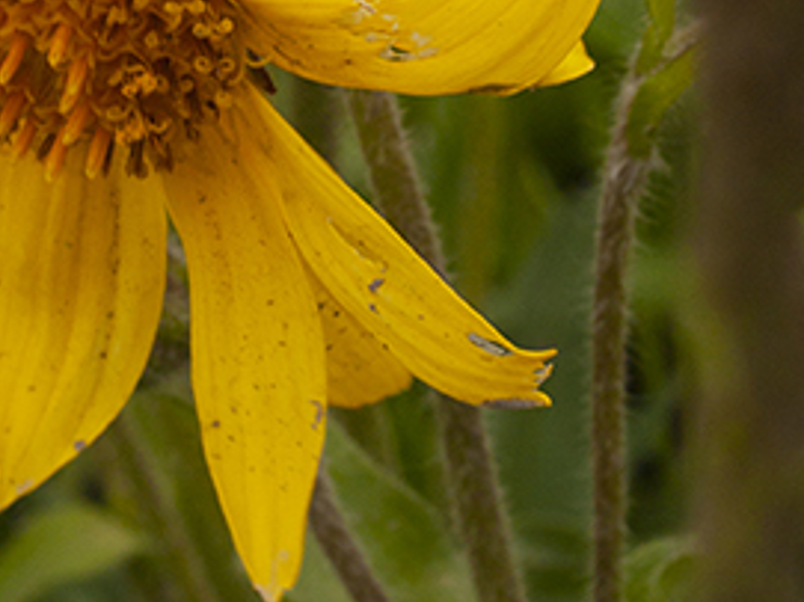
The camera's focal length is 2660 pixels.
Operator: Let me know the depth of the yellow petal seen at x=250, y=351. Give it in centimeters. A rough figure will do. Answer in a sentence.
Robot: I'd say 16cm.
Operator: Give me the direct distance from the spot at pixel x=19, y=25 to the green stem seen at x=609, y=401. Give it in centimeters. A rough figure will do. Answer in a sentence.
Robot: It comes to 4cm.
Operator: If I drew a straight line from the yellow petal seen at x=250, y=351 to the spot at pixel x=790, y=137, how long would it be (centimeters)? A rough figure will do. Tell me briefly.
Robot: About 7cm, straight-line.
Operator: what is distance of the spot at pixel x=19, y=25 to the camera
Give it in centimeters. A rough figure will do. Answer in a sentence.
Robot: Its depth is about 16cm.
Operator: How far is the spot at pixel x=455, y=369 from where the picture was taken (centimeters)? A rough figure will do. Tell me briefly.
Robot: Depth: 15cm.
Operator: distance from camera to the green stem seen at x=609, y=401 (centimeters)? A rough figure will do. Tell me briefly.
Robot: 17cm, roughly.
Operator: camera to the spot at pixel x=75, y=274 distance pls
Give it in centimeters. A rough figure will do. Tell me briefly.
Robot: 17cm or so.
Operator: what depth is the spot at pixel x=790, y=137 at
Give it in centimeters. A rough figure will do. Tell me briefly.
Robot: Somewhere near 9cm.
